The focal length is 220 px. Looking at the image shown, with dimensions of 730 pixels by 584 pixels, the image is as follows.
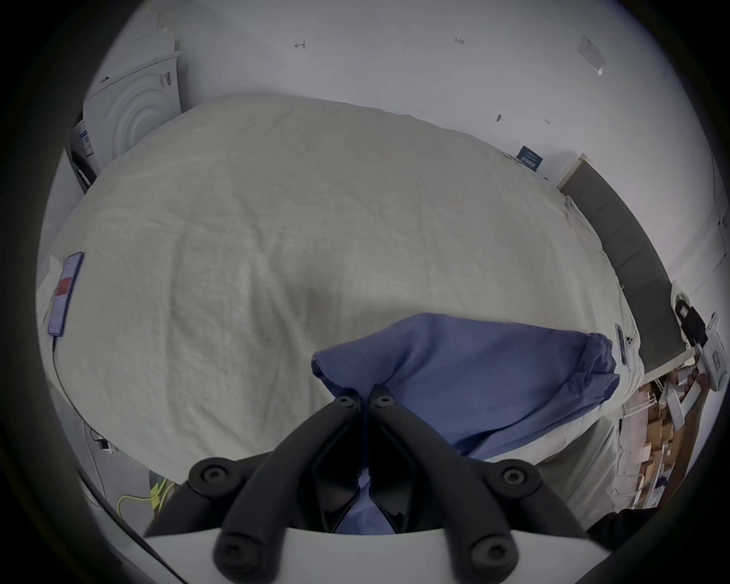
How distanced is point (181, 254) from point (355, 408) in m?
0.278

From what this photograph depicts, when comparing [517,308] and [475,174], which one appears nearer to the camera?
[517,308]

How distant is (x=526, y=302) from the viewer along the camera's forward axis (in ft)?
1.020

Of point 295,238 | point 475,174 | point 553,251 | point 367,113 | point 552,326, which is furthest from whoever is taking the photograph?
point 367,113

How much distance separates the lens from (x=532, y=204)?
54.0cm

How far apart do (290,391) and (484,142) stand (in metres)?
1.274

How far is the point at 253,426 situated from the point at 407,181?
0.442 m

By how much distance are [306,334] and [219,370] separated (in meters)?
0.097

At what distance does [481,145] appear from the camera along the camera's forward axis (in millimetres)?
754

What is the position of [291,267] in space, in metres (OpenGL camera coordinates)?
(-0.085, 0.029, -0.238)

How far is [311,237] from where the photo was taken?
26.4cm

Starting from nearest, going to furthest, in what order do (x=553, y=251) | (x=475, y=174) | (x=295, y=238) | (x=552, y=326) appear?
(x=295, y=238), (x=552, y=326), (x=553, y=251), (x=475, y=174)

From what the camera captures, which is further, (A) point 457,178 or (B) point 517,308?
(A) point 457,178

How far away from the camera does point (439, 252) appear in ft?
1.000

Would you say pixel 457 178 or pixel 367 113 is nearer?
pixel 457 178

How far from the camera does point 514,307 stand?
0.973ft

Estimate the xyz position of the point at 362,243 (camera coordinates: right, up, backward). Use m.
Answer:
(-0.005, 0.065, -0.278)

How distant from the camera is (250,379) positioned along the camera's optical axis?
0.174 metres

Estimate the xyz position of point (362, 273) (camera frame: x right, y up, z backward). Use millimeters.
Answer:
(-4, 23, -256)

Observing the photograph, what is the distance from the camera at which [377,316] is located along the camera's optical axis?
236 mm

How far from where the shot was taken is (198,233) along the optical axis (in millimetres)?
225

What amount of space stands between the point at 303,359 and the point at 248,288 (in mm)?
98

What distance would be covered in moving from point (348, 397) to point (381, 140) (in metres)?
0.583
